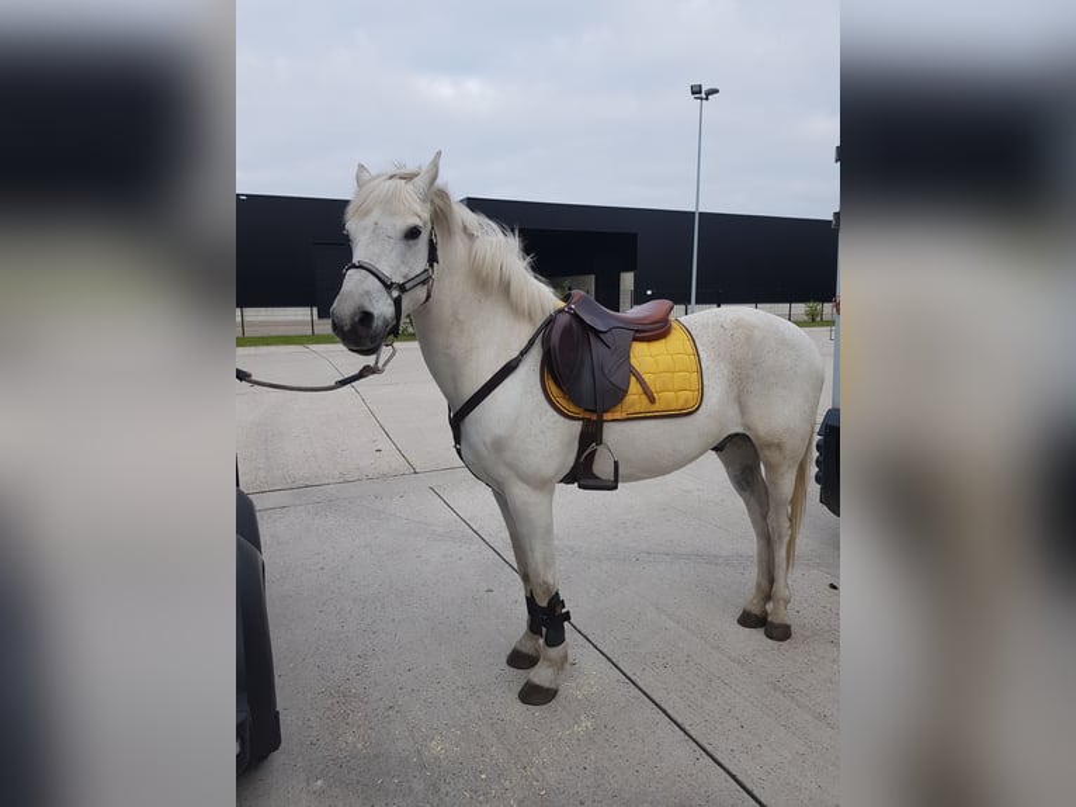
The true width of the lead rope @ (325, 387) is 0.02 metres.
